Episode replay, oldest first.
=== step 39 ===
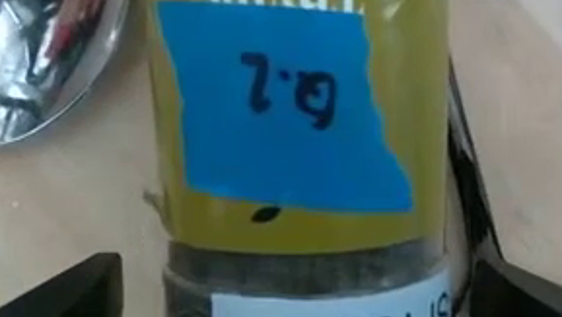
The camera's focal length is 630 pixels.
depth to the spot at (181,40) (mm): 76
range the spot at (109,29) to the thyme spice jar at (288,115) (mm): 42
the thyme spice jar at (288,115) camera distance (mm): 74
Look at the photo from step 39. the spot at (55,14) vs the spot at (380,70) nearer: spot at (380,70)
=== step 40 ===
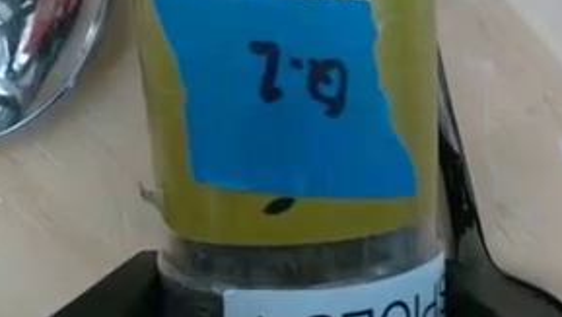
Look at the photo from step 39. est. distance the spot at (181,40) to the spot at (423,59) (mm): 29
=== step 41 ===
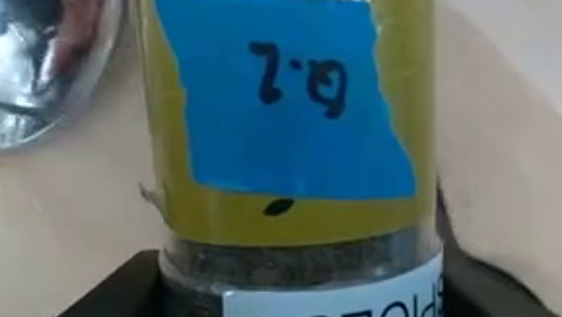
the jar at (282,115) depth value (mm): 75
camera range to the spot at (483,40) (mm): 135
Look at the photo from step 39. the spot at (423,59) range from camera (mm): 79
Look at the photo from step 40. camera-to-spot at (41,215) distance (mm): 123
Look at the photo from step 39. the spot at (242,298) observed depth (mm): 78
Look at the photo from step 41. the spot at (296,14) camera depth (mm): 73
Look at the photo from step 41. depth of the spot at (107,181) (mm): 137
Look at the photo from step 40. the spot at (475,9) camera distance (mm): 119
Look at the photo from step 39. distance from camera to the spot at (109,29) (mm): 100
